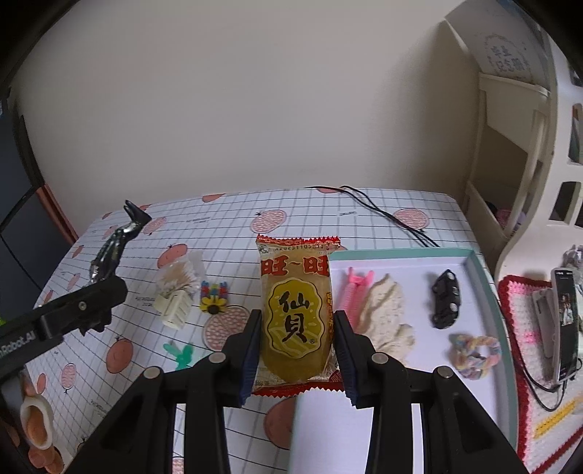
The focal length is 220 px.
Find the snack. Give the pixel, then the depth in mm.
column 296, row 317, 108mm
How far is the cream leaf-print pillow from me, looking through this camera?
No cream leaf-print pillow visible.
What is the distance between the camera and the tabletop seen at column 233, row 219?
Around 437mm.
Which has the larger depth value, pixel column 302, row 416 or pixel column 365, row 194?
Pixel column 365, row 194.
